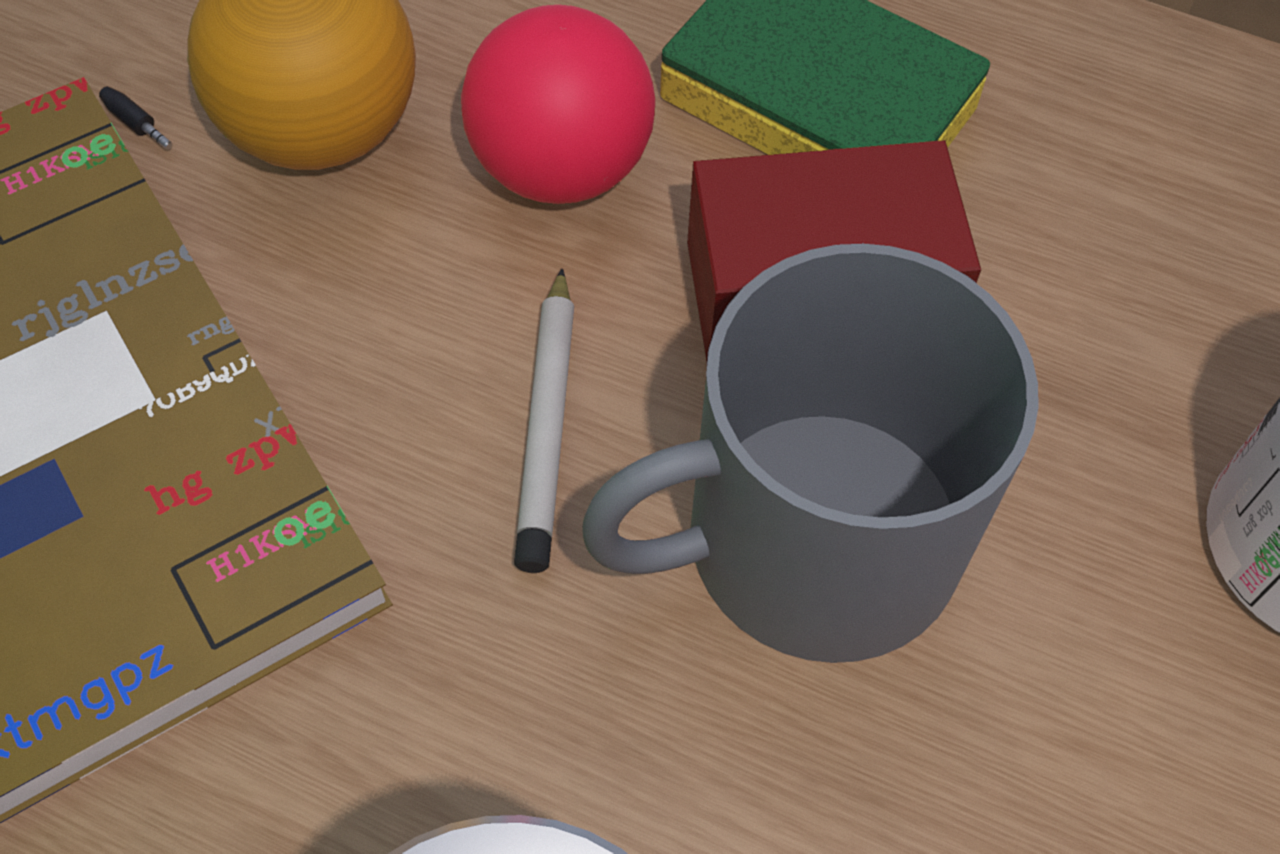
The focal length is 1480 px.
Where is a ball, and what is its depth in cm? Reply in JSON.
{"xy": [558, 104], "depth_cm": 47.8}
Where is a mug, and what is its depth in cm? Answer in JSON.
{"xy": [846, 430], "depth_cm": 48.4}
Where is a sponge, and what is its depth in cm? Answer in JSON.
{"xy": [819, 75], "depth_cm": 53.0}
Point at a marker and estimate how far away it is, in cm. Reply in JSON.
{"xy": [545, 431], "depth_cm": 47.4}
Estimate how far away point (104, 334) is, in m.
0.482
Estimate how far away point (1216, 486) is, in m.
0.467
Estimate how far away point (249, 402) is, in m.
0.471
